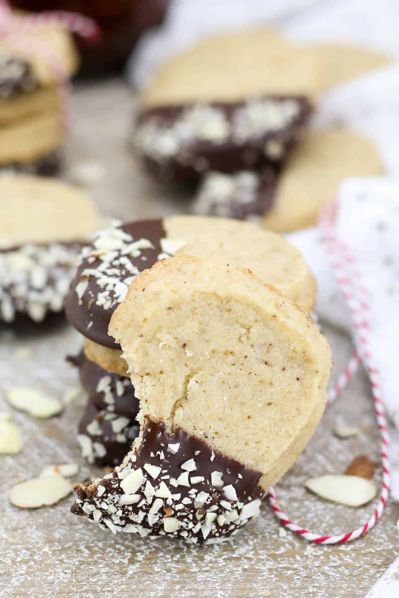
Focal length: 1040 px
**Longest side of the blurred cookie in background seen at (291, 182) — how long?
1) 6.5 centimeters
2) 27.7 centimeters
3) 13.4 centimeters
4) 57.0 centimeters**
1)

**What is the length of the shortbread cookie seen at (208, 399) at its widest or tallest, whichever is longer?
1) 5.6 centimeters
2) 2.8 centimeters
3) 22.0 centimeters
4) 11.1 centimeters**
1)

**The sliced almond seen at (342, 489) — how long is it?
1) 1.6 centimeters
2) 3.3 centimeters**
1)

